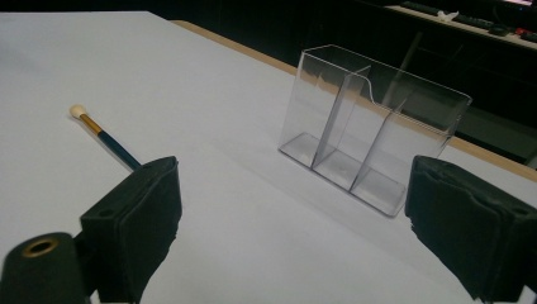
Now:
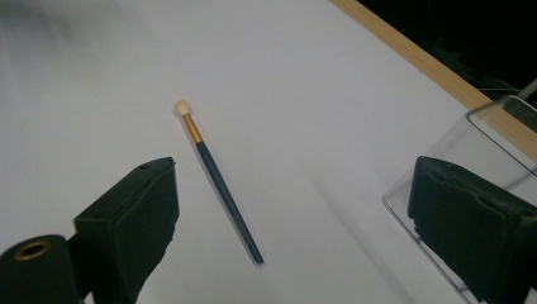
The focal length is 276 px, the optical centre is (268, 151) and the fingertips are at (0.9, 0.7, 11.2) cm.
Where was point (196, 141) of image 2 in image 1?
[97, 132]
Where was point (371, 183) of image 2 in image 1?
[265, 141]
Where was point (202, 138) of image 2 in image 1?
[102, 128]
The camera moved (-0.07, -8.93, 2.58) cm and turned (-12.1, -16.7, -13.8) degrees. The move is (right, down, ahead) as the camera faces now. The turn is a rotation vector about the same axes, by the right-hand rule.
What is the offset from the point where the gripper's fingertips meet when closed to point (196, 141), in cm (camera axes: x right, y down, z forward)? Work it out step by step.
Same point in image 1: (97, 132)
Lens distortion: small
With the camera's turn undone = (97, 132) rotated by (12.1, 16.7, 13.8) degrees = (203, 49)
Shift in y = 49 - 141 = -92 px
Pixels from centre = 49 - 151 = -102 px
Depth = (focal length × move down - pixels from centre × move ahead) / shift = (276 × (-8.93) - (-102) × 2.58) / (-92) = (-2464.68 - (-263.16)) / (-92) = -2201.52 / (-92) = 23.9 cm
Right of the camera = (x - centre x) × depth / focal length = (196 - 268) × 23.9 / 276 = -6.2 cm
Down from the camera = (y - centre y) × depth / focal length = (141 - 151) × 23.9 / 276 = -0.9 cm
Offset = (right, down, depth) - fingertips = (-6.2, -0.9, 23.9) - (0.9, 0.7, 11.2) = (-7.1, -1.6, 12.7) cm
If I closed now, would that point be between the fingertips? no
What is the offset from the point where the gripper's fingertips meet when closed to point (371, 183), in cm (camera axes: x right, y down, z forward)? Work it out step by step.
Same point in image 1: (265, 141)
Lens distortion: small
With the camera's turn undone = (265, 141) rotated by (12.1, 16.7, 13.8) degrees = (358, 89)
Shift in y = 89 - 183 = -94 px
Pixels from centre = 89 - 151 = -62 px
Depth = (focal length × move down - pixels from centre × move ahead) / shift = (276 × (-8.93) - (-62) × 2.58) / (-94) = (-2464.68 - (-159.96)) / (-94) = -2304.72 / (-94) = 24.5 cm
Right of the camera = (x - centre x) × depth / focal length = (371 - 268) × 24.5 / 276 = 9.1 cm
Down from the camera = (y - centre y) × depth / focal length = (183 - 151) × 24.5 / 276 = 2.8 cm
Offset = (right, down, depth) - fingertips = (9.1, 2.8, 24.5) - (0.9, 0.7, 11.2) = (8.2, 2.1, 13.3) cm
If I closed now, would that point be between the fingertips? no
